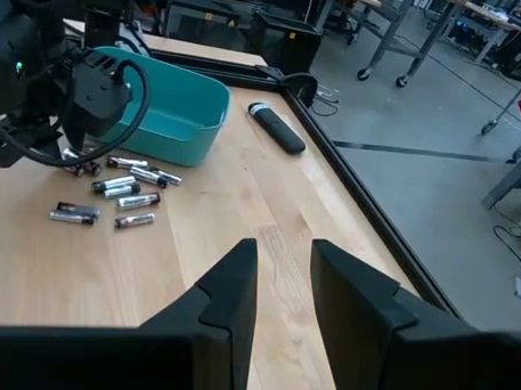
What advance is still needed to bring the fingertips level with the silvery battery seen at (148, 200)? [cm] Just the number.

30.6

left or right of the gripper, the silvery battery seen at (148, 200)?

left

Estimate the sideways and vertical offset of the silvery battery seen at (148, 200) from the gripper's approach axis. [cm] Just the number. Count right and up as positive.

-13.1, -11.2

